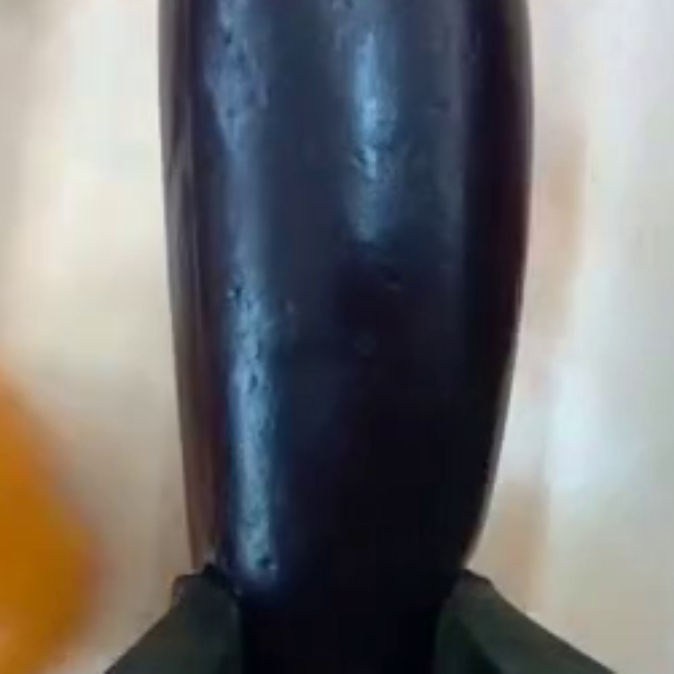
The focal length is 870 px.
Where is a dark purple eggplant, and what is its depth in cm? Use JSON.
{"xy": [345, 71], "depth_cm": 8.3}
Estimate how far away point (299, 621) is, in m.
0.095
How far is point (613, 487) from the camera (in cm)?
19.8
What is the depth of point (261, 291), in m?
0.089
